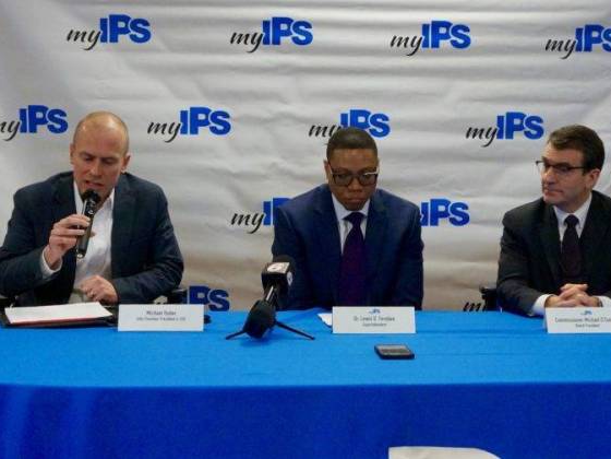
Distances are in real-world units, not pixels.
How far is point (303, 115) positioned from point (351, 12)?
1.98ft

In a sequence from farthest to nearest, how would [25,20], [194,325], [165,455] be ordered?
[25,20], [194,325], [165,455]

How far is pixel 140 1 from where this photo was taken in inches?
142

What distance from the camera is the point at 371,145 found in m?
2.73

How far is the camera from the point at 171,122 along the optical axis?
366 cm

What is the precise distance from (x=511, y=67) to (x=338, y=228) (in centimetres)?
154

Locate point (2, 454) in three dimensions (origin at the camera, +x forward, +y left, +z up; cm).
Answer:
(145, 62, -46)

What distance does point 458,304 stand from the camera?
3755 millimetres

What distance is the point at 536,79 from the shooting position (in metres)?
3.66

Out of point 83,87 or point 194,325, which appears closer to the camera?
point 194,325

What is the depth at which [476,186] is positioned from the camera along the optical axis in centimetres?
369

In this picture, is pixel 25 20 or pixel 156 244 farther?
pixel 25 20

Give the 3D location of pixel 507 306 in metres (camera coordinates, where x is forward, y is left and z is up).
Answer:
(2.52, -0.75, -0.28)

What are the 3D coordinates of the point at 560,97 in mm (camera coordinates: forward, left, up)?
(3664, -1373, 709)

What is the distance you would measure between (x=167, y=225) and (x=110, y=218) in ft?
0.76

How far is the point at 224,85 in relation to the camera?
3643mm

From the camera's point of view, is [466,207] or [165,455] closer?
[165,455]

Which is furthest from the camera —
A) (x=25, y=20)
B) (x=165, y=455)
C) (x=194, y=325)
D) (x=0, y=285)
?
(x=25, y=20)

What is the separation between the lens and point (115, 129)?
2.76 metres

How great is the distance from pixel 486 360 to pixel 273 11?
253 cm

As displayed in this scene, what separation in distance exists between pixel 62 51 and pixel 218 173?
100 centimetres

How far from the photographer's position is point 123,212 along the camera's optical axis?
286 cm

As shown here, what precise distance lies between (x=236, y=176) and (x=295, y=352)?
2065mm
